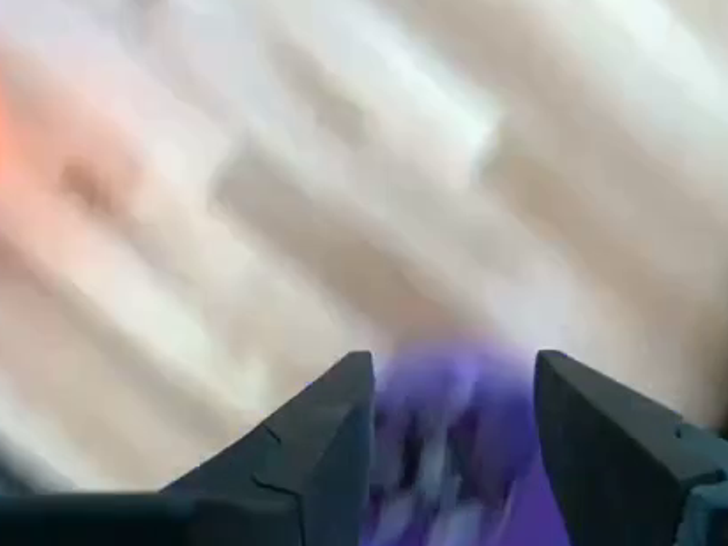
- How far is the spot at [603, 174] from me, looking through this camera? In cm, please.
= 30.0
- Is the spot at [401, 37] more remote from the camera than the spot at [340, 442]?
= Yep
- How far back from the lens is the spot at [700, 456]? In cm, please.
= 6.2
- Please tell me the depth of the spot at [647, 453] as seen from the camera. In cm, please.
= 6.3
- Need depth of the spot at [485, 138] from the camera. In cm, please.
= 30.2
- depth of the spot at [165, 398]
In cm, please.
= 32.7
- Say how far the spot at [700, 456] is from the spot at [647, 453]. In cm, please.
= 0.6
